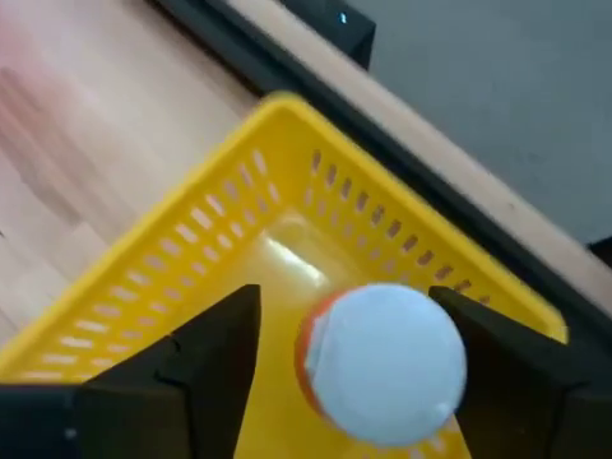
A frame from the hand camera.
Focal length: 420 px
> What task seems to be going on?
The gripper seems to be putting a white-ended object into a container or taking it out.
> How far left or right should I steer the arm to line up with the white cap seen at [381, 362] (mm)? Positive means right.
2
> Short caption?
Gripper above a yellow basket
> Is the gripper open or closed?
It looks at least partly open, with its dark fingers spread apart.
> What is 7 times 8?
56
